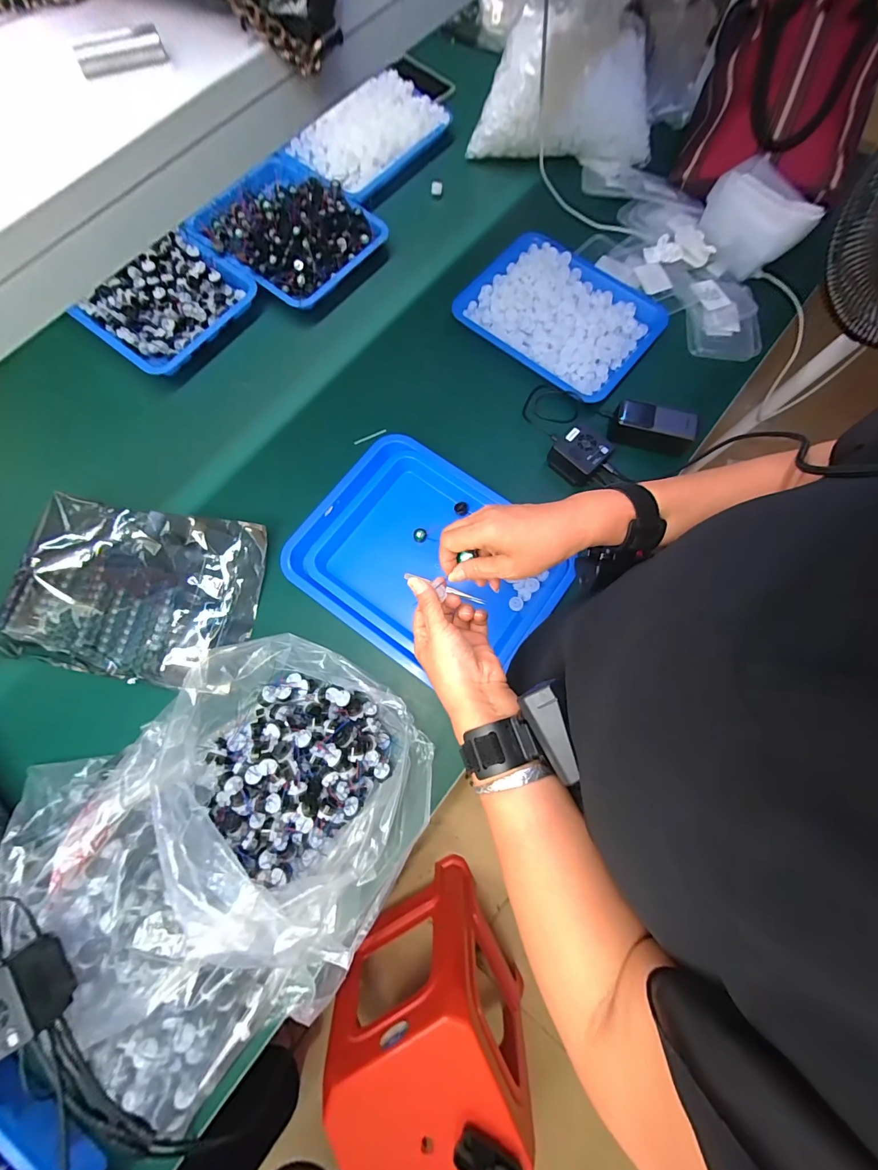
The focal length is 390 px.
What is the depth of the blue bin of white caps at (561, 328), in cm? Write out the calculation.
Edges: (484, 270), (634, 366)
Real size ≈ 32.4 cm
Size in pixels = √((634 - 484)² + (366 - 270)²) = 178 px
Distance from the camera = focal length × real size / size in pixels = 390 × 32.4 / 178 = 71.0 cm
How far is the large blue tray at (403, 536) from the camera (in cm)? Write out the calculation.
Edges: (332, 490), (528, 637)
Real size ≈ 37.8 cm
Size in pixels = √((528 - 332)² + (637 - 490)²) = 245 px
Distance from the camera = focal length × real size / size in pixels = 390 × 37.8 / 245 = 60.2 cm
